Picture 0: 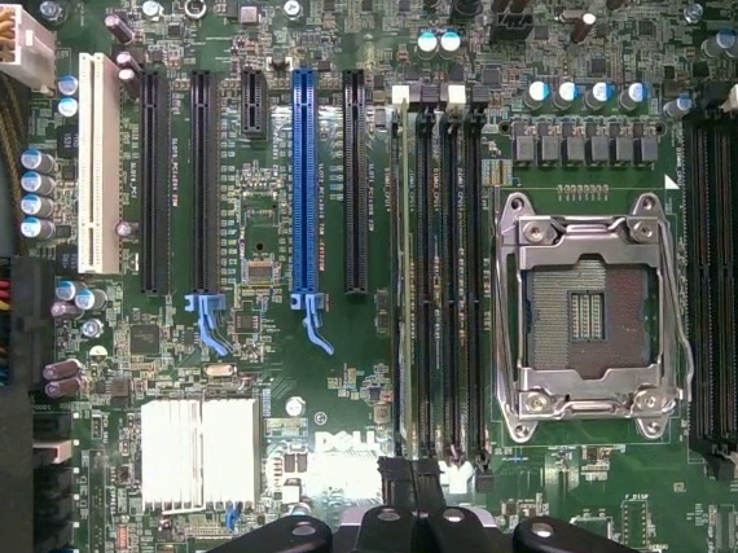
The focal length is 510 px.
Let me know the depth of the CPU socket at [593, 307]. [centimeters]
21
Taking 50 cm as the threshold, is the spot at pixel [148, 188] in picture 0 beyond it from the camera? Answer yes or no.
no
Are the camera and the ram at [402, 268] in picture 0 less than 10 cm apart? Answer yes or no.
no
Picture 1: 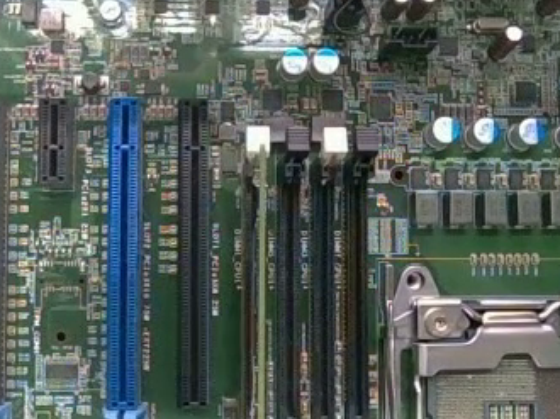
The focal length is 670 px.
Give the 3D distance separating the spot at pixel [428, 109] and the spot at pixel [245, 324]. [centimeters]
9
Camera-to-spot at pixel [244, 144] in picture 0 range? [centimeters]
22
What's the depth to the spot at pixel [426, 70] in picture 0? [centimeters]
22
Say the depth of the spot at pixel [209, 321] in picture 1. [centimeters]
20
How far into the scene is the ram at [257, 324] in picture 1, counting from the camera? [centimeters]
20
